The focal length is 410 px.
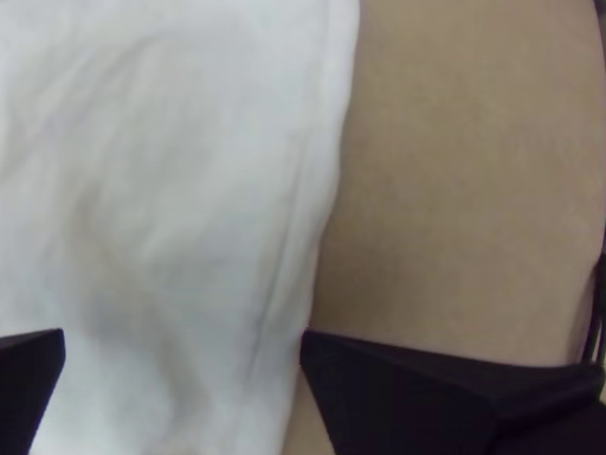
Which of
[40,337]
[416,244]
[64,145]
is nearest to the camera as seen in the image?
[40,337]

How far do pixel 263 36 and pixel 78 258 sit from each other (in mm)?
95

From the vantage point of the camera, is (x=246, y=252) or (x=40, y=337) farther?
(x=246, y=252)

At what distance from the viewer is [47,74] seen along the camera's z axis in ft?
0.353

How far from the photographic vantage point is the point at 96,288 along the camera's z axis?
0.116 m

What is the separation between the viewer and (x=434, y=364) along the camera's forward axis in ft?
0.237

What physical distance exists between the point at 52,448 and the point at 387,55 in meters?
0.188

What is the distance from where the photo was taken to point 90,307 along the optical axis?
0.380ft

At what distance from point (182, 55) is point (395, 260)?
0.097 metres

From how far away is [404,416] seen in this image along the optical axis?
0.231 feet

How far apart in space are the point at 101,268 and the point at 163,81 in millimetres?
63

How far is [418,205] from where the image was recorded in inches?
5.51

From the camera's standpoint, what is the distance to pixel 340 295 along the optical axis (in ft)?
0.443

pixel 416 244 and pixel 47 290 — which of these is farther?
pixel 416 244

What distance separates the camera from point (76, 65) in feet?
0.361

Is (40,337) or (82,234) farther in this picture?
(82,234)

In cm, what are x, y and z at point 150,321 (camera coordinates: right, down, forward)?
(-4.7, 3.0, 12.1)

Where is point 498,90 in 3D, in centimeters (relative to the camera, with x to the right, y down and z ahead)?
(8.4, -5.4, 14.7)

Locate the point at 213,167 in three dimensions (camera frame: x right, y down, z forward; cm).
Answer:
(-2.7, -1.8, 12.3)

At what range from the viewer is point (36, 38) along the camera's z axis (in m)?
0.106

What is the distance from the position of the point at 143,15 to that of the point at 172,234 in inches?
2.89

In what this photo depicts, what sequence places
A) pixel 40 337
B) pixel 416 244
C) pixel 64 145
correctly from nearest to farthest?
1. pixel 40 337
2. pixel 64 145
3. pixel 416 244
